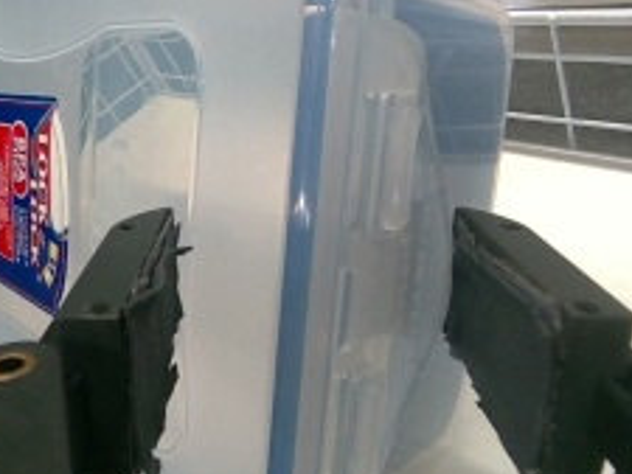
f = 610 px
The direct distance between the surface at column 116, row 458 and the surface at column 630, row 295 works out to 0.381 meters.
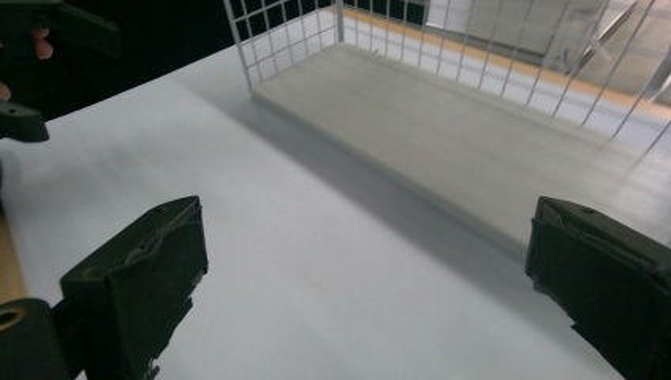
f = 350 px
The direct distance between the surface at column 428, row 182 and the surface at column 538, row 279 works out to 0.189 meters.
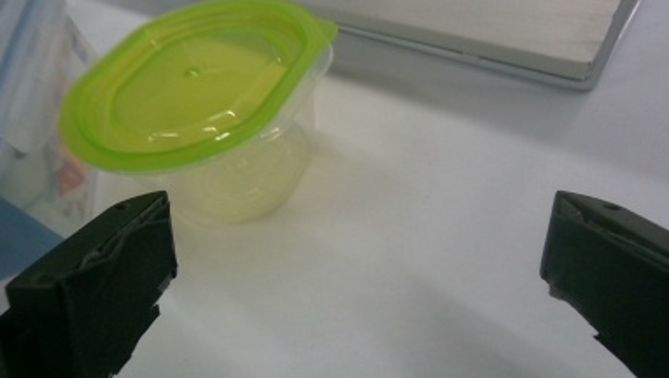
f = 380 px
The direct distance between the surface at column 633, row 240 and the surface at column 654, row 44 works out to 0.182 meters.
